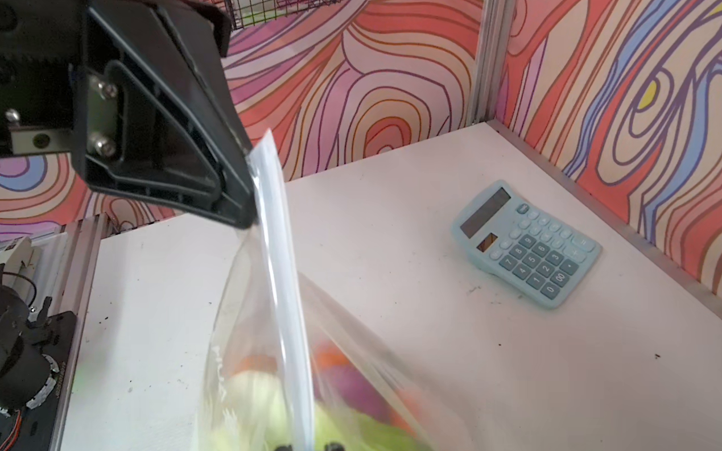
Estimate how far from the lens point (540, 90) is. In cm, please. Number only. 66.6
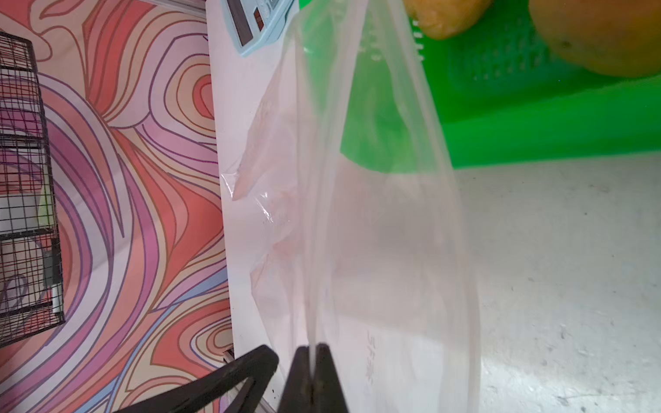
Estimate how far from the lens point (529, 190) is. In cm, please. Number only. 17.9
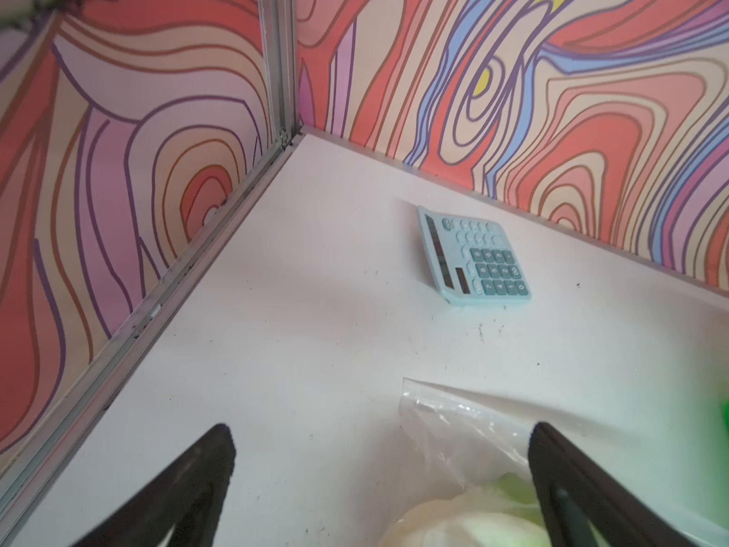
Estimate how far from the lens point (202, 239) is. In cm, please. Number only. 41.0
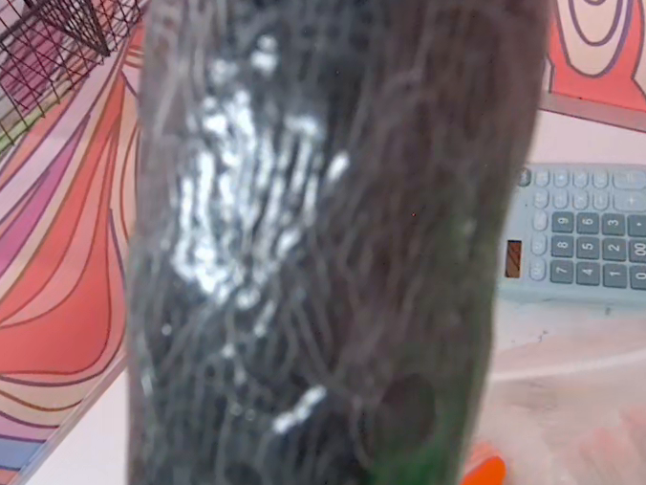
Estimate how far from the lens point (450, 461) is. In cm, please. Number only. 6.2
